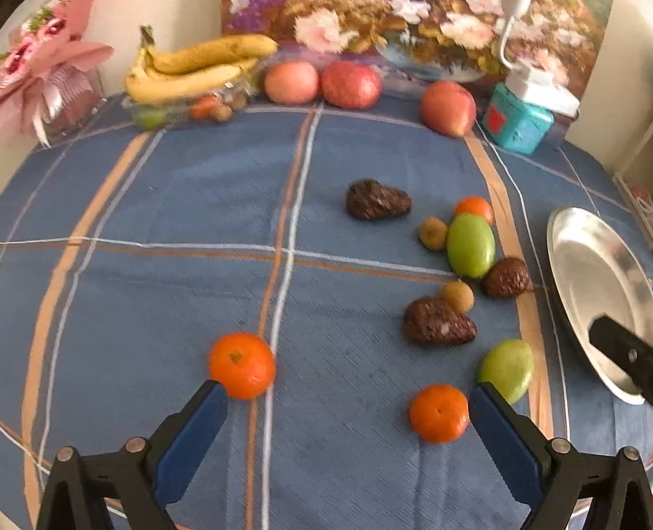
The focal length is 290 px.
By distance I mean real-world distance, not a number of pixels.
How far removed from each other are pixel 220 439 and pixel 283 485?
0.047 metres

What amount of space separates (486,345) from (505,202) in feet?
0.541

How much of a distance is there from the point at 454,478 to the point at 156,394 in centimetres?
20.2

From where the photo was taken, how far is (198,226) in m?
0.230

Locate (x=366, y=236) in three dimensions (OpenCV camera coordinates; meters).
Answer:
(0.031, -0.023, 0.233)

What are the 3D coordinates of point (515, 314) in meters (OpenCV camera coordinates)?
(0.155, 0.038, 0.203)

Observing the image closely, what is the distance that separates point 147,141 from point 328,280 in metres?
0.305

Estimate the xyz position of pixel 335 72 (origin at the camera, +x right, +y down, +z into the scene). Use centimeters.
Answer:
(0.7, -24.6, 31.2)

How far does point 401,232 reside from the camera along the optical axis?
23.7 centimetres

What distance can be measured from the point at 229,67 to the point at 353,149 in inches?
7.55

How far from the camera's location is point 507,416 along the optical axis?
70mm

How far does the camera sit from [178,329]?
18.2cm

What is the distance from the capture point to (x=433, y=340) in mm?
168

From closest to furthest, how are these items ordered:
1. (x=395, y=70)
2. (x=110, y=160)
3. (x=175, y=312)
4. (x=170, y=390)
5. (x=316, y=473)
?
(x=316, y=473), (x=170, y=390), (x=175, y=312), (x=110, y=160), (x=395, y=70)

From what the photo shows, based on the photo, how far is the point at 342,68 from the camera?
12.21 inches

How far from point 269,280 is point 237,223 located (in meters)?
0.063

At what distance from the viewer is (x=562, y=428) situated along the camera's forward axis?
149 millimetres

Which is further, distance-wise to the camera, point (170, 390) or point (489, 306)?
point (489, 306)

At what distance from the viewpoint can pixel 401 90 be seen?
0.373 meters

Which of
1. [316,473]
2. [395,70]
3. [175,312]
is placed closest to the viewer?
[316,473]

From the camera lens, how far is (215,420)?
0.088m

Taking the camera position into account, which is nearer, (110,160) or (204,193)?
(204,193)

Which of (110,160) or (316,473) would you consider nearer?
(316,473)
